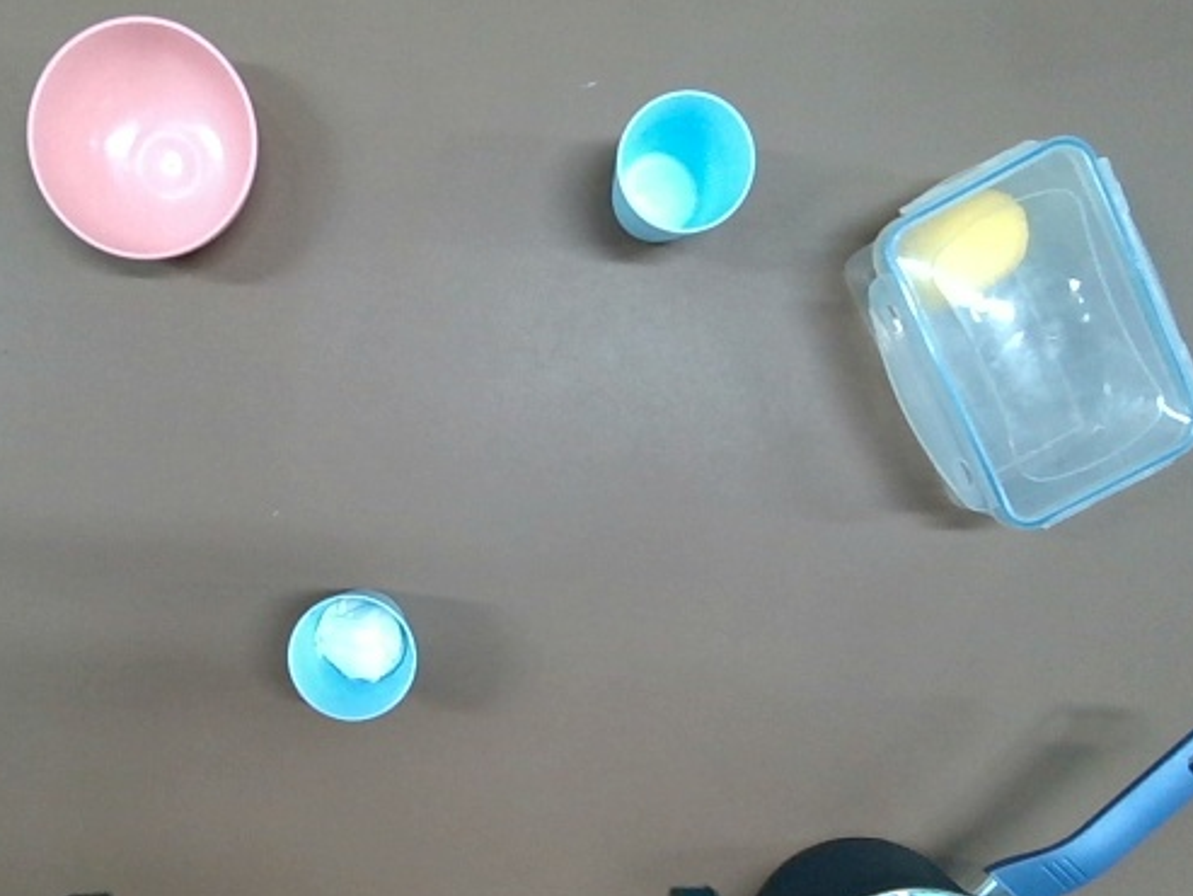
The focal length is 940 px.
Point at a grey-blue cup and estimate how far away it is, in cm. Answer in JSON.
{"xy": [352, 655], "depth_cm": 62.6}
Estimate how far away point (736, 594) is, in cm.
63.5
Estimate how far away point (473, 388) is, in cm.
61.6
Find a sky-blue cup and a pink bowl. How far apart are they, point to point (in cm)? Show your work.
Sky-blue cup: pixel (681, 163), depth ≈ 58.9 cm
Pink bowl: pixel (146, 134), depth ≈ 58.5 cm
Offset in the image plane ≈ 33.7 cm
Depth offset = 58.9 − 58.5 = 0.4 cm
Total distance = √(offset in the image plane² + depth offset²) = √(33.7² + 0.4²) = 33.7 cm
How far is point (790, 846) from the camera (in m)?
0.66
